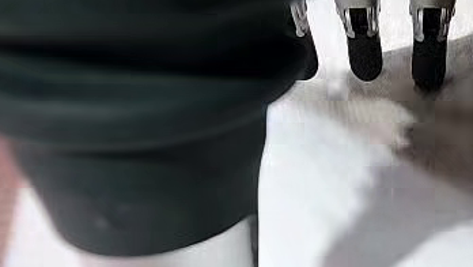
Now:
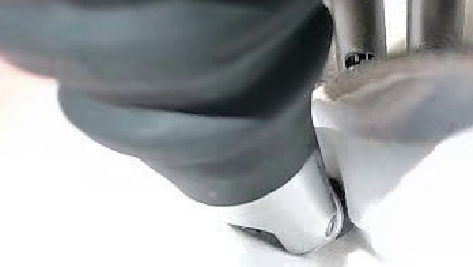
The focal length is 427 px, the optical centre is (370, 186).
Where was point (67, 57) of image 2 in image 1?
moved
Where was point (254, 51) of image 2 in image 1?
on the gripper
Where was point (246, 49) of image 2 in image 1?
on the gripper
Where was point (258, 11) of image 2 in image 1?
on the gripper
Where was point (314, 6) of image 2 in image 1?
on the gripper
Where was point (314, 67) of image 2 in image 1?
on the gripper
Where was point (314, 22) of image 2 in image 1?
on the gripper
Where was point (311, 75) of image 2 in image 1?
on the gripper
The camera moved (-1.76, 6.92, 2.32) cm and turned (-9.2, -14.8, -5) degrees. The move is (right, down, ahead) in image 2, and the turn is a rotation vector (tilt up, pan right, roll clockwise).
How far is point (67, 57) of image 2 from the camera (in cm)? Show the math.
In image 1: it moved, so can't triangulate
Estimated depth ~ 5.0 cm
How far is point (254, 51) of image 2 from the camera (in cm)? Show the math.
In image 1: it moves with the camera, so can't triangulate
Estimated depth ~ 5.6 cm
